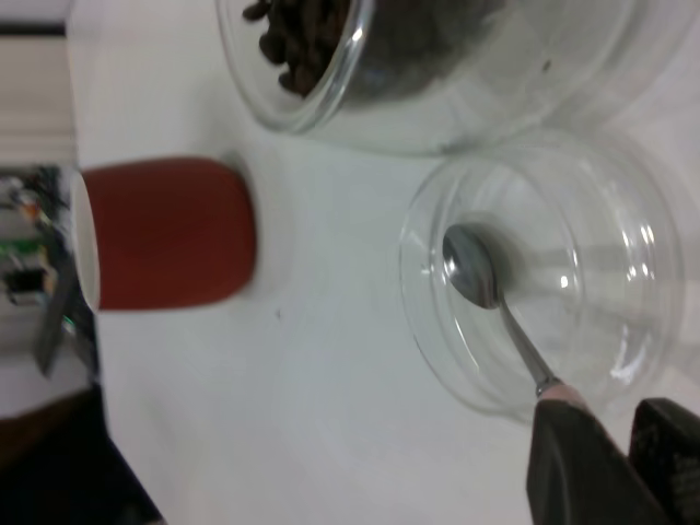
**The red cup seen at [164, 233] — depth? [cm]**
35.8

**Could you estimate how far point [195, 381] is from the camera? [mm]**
529

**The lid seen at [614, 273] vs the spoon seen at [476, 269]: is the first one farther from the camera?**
No.

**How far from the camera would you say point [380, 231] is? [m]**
0.263

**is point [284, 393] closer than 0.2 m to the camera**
No.

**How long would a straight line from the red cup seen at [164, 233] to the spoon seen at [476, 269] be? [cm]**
21.3

